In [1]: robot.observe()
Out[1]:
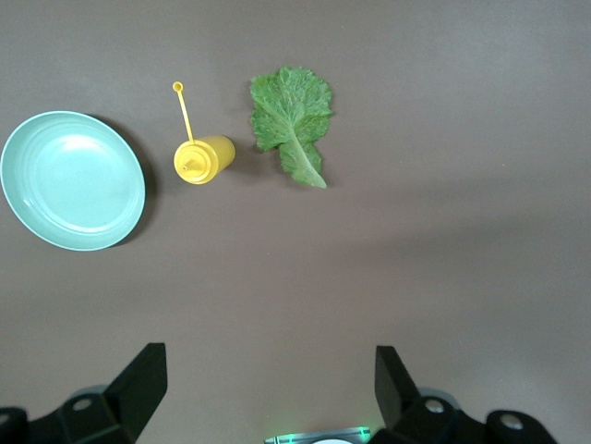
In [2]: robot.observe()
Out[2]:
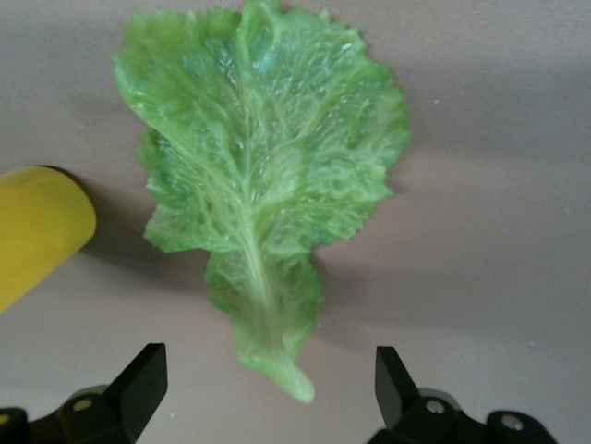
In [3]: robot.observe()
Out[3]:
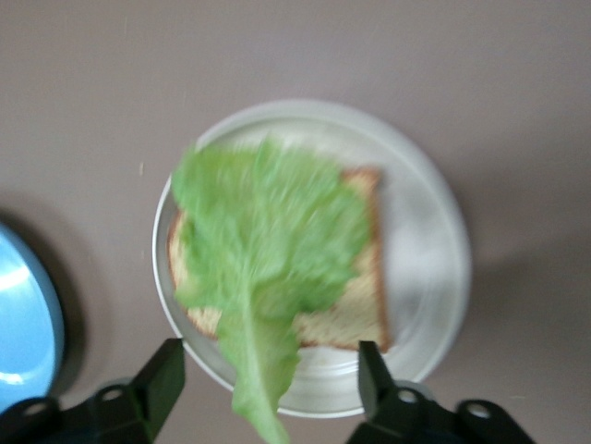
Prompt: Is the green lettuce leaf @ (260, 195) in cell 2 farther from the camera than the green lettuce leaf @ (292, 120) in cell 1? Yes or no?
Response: no

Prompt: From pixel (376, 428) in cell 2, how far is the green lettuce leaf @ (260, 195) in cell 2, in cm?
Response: 19.4

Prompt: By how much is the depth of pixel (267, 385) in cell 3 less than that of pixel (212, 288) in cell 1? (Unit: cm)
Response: 39.0

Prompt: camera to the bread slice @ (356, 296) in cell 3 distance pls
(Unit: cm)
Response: 21.7

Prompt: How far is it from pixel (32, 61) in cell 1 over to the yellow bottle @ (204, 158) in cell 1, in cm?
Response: 32.1

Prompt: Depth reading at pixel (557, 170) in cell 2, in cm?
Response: 15.0

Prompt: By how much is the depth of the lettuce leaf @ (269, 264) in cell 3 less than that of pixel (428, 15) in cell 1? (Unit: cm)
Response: 28.3

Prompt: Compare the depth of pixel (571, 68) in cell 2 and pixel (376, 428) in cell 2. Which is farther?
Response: pixel (376, 428) in cell 2

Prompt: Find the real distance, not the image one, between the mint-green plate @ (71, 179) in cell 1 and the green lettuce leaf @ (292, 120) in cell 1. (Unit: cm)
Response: 33.5

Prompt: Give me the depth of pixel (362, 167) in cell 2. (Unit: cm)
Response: 14.3

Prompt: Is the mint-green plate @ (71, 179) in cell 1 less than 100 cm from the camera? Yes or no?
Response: yes

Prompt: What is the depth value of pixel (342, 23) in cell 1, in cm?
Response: 47.5

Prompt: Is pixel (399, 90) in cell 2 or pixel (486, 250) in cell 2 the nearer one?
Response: pixel (399, 90) in cell 2

